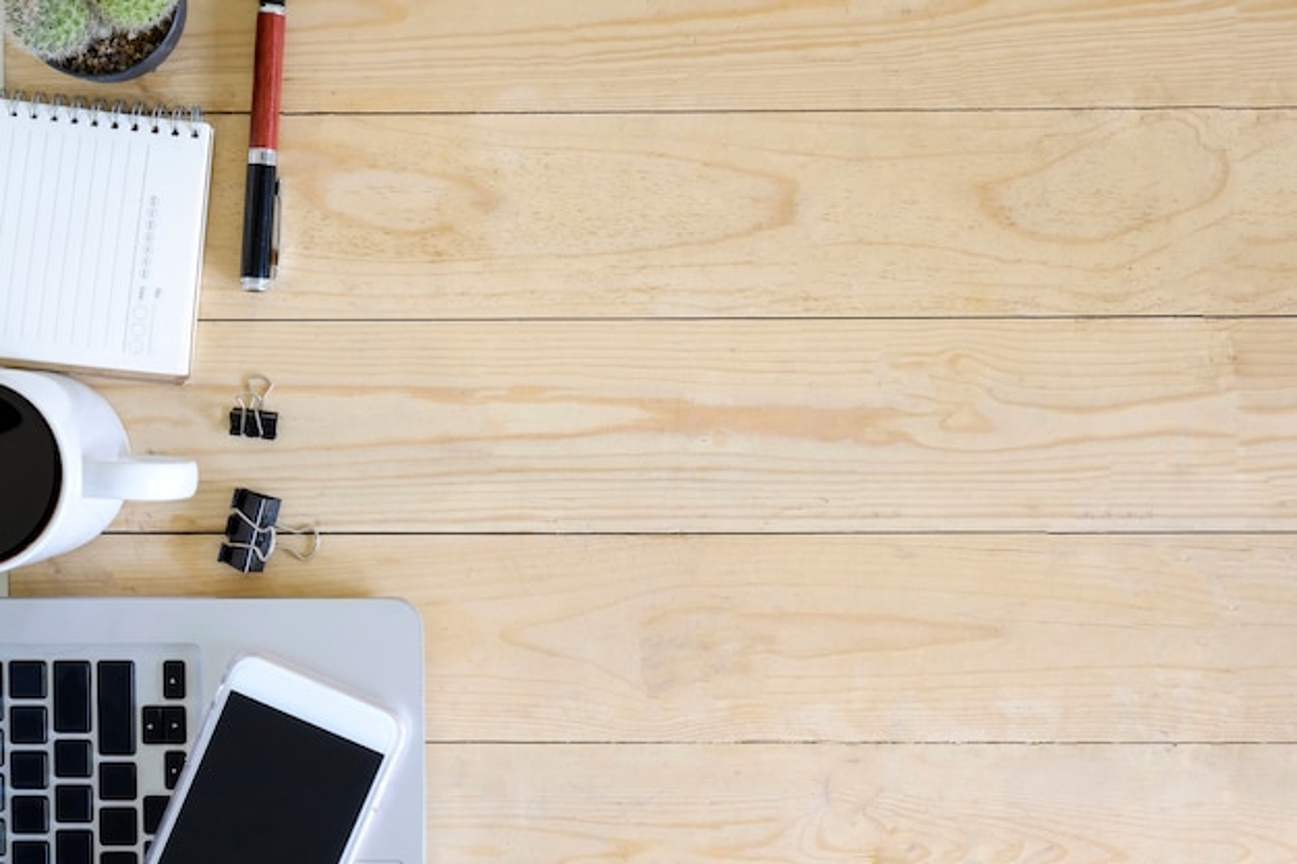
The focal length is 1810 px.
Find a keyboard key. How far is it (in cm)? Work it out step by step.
Location: (117, 707)
Edges: (117, 661), (117, 755)
Apparent size = 755 − 661 = 94 px
Real size ≈ 3.9 cm
Depth = focal length × real size ÷ apparent size = 1810 × 3.9 ÷ 94 = 75.1 cm
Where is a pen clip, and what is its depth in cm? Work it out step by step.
Location: (276, 231)
Edges: (272, 278), (278, 179)
Apparent size = √((278 − 272)² + (278 − 179)²) = 99 px
Real size ≈ 4.4 cm
Depth = focal length × real size ÷ apparent size = 1810 × 4.4 ÷ 99 = 80.4 cm
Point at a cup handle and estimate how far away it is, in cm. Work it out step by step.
Location: (141, 479)
Edges: (85, 479), (197, 477)
Apparent size = √((197 − 85)² + (479 − 477)²) = 112 px
Real size ≈ 4.4 cm
Depth = focal length × real size ÷ apparent size = 1810 × 4.4 ÷ 112 = 71.1 cm
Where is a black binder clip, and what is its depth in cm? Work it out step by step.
Location: (257, 533)
Edges: (226, 525), (318, 550)
Apparent size = √((318 − 226)² + (550 − 525)²) = 95 px
Real size ≈ 4.1 cm
Depth = focal length × real size ÷ apparent size = 1810 × 4.1 ÷ 95 = 78.1 cm
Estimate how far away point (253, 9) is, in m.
0.800
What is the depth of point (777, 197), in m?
0.801
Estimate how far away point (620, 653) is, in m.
0.798
